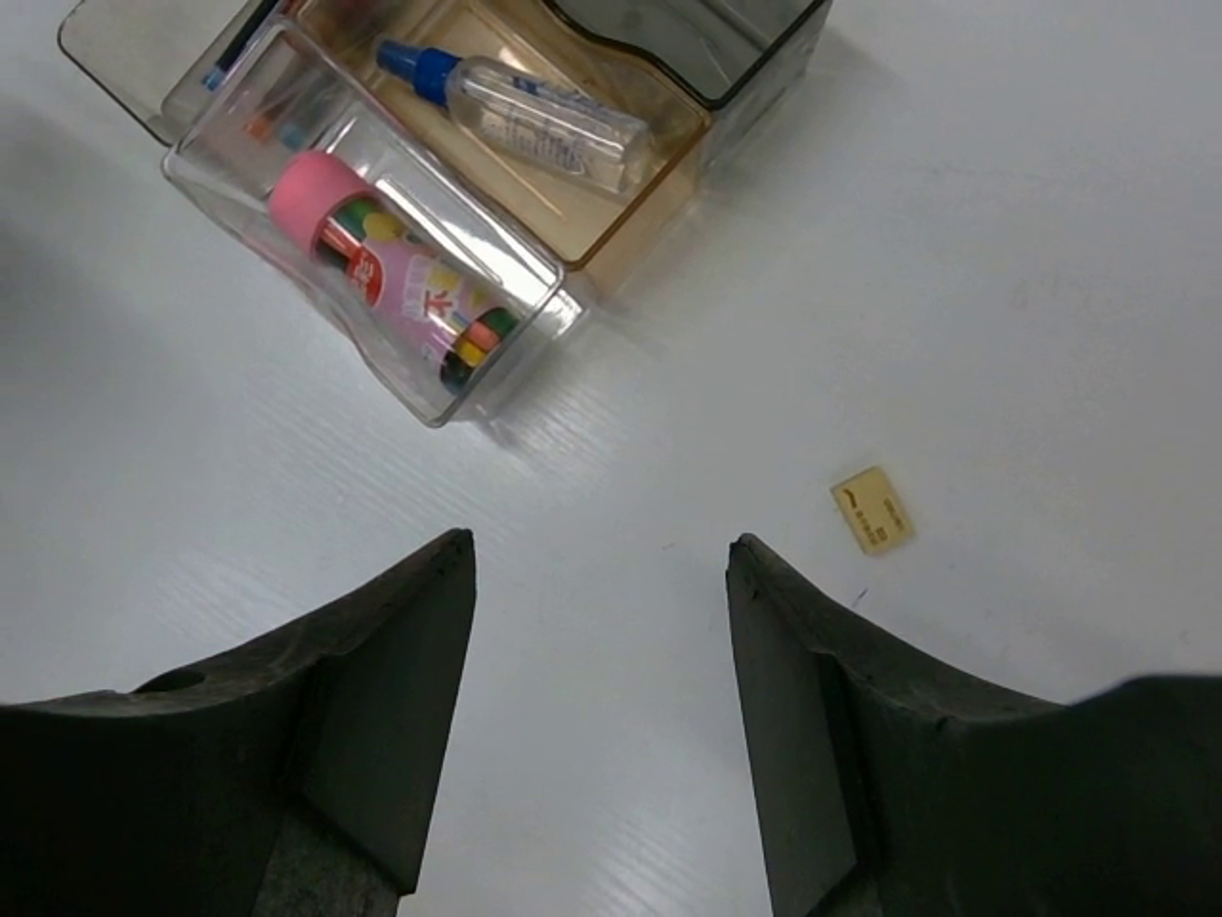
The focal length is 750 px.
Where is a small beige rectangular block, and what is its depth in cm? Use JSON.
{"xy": [867, 497], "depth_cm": 32.2}
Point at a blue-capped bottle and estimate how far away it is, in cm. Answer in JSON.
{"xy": [558, 128], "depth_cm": 32.6}
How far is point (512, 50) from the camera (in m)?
0.353
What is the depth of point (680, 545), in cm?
33.8
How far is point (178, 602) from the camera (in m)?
0.357
